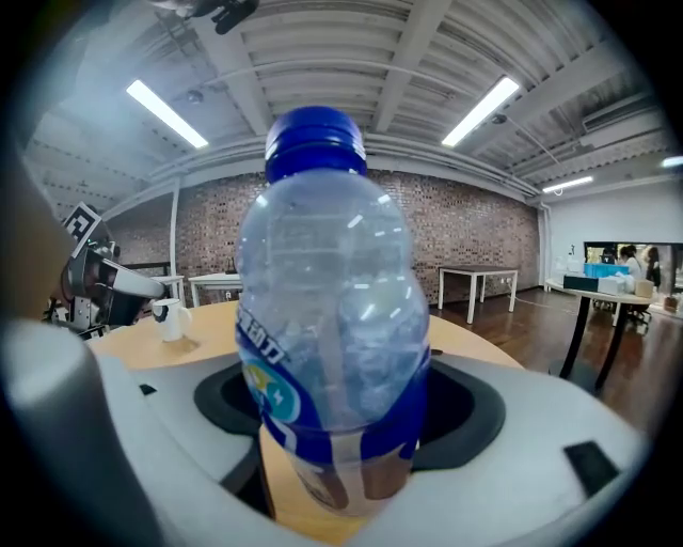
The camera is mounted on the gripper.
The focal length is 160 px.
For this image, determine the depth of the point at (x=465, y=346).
0.8 feet
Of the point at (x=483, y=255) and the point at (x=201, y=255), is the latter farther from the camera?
no
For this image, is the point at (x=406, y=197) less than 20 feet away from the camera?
yes
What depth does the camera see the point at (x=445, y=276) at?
8.3 feet
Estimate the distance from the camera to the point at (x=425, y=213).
7.9 feet
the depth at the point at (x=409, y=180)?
7.8 feet
